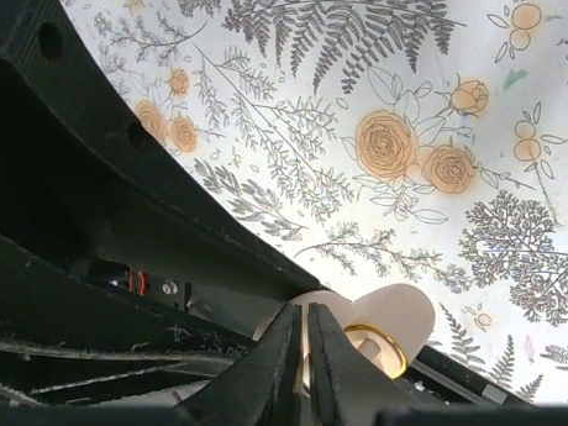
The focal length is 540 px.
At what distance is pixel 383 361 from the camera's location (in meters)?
0.16

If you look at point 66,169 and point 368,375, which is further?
point 66,169

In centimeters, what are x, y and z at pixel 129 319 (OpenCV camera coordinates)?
(-3.6, 2.5, 12.6)

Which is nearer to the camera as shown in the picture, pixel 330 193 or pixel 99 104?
pixel 99 104

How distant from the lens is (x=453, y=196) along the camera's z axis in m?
0.29

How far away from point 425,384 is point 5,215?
296mm

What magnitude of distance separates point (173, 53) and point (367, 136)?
0.553ft

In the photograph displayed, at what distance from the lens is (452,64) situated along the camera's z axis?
0.886 feet

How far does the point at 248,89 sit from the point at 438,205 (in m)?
0.15

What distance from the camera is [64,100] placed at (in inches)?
4.67

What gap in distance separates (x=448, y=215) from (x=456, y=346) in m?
0.09

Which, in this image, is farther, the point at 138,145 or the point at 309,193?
the point at 309,193

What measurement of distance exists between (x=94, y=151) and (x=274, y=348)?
0.202ft

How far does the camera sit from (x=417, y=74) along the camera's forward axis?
0.28 metres

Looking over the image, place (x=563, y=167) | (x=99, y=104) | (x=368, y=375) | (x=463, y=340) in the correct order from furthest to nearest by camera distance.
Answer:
(x=463, y=340)
(x=563, y=167)
(x=99, y=104)
(x=368, y=375)

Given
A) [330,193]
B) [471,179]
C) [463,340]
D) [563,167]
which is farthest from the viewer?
[330,193]

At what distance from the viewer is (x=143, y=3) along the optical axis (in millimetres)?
402

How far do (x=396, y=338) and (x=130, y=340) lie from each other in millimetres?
78

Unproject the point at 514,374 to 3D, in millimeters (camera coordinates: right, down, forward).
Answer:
(135, 95, 300)

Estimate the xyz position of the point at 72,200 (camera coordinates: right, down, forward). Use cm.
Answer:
(-5.6, -0.3, 14.5)

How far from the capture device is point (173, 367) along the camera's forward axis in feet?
0.53

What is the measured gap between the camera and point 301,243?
37.6 cm

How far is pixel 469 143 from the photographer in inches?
10.87
